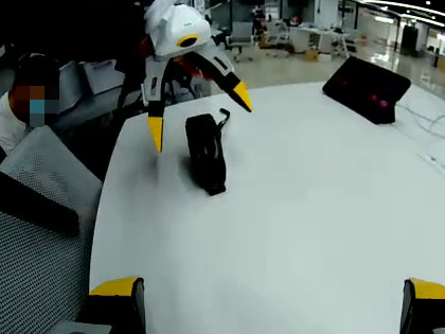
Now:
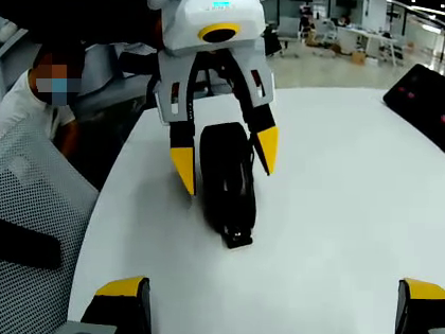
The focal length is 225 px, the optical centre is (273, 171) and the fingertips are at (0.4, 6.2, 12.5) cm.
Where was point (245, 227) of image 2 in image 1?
[220, 182]
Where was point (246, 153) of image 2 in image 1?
[217, 131]
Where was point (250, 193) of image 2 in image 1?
[221, 158]
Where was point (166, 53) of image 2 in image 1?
[153, 58]
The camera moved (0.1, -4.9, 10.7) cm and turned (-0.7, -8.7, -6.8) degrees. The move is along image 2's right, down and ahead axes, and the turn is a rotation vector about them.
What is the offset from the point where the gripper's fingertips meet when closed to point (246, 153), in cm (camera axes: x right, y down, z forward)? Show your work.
In image 1: (217, 131)
Lens distortion: too large to triangulate
Depth ≈ 20.0 cm
Right of the camera = (x - centre x) × depth / focal length = (246 - 273) × 20.0 / 225 = -2.4 cm
Down from the camera = (y - centre y) × depth / focal length = (153 - 171) × 20.0 / 225 = -1.6 cm
Offset = (right, down, depth) - fingertips = (-2.4, -1.6, 20.0) - (0.4, 6.2, 12.5) = (-2.8, -7.8, 7.5) cm
Between the fingers? no
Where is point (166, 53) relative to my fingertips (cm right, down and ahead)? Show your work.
In image 1: (153, 58)
Lens distortion: too large to triangulate
Depth ≈ 15.2 cm
Right of the camera ≈ -8.8 cm
Down from the camera ≈ -9.7 cm
Offset = (right, down, depth) - fingertips = (-8.8, -9.7, 15.2) - (0.4, 6.2, 12.5) = (-9.2, -15.9, 2.7) cm
Between the fingers? no
